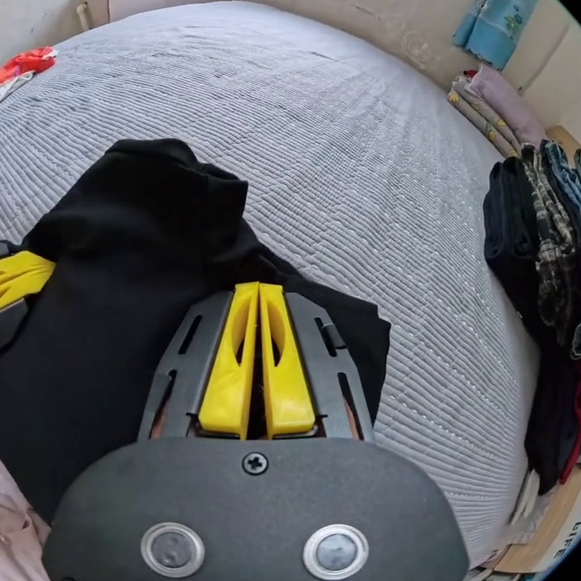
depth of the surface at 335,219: 0.234 m.
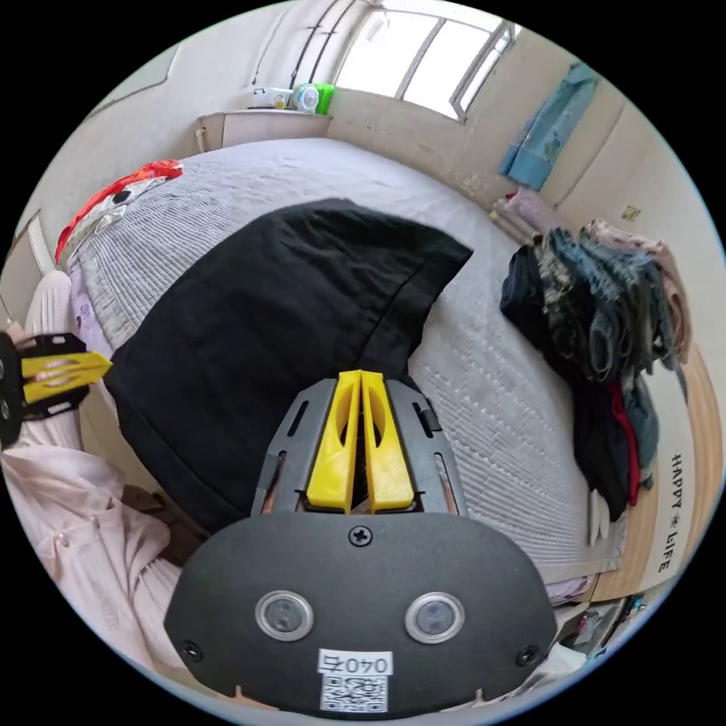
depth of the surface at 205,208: 0.290 m.
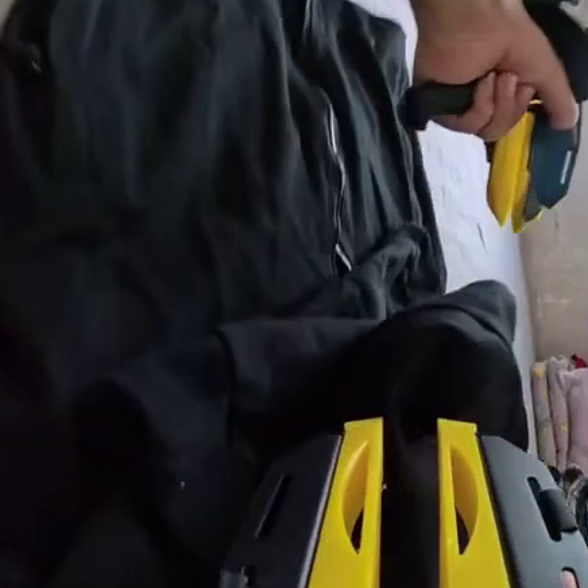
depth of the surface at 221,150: 0.212 m.
